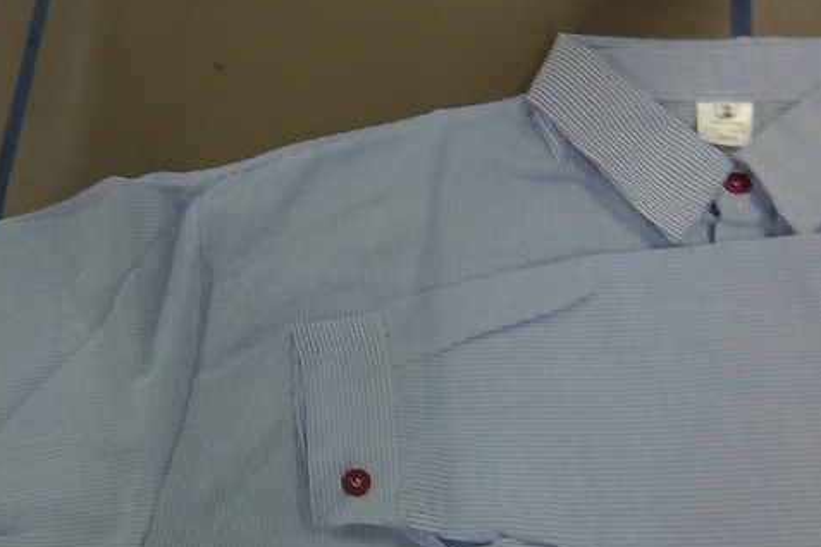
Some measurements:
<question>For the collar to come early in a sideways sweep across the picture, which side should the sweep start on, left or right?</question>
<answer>right</answer>
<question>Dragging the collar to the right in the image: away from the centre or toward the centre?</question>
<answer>away from the centre</answer>
